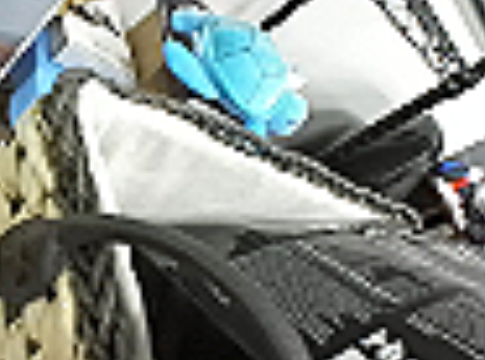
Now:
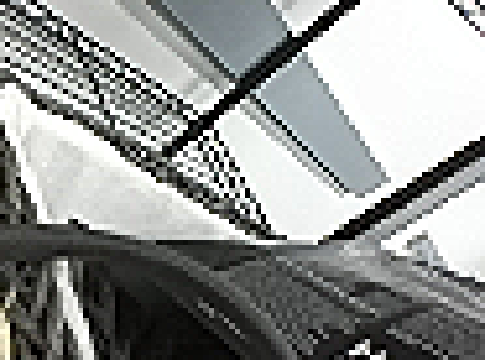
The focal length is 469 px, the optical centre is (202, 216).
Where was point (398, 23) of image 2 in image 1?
out of view
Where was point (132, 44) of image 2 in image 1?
out of view
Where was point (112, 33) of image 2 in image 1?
out of view
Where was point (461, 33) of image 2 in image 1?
out of view
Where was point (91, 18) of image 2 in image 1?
out of view
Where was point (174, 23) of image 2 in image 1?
out of view
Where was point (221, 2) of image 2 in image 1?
out of view
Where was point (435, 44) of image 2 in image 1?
out of view
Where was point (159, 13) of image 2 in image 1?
out of view
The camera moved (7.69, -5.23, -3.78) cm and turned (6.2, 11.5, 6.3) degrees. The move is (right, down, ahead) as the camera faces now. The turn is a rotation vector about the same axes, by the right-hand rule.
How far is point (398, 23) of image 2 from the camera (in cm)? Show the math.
Same point in image 1: out of view, so can't triangulate
Depth by eye: about 92.6 cm
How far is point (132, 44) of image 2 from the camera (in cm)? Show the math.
Same point in image 1: out of view, so can't triangulate
Depth by eye: about 74.7 cm
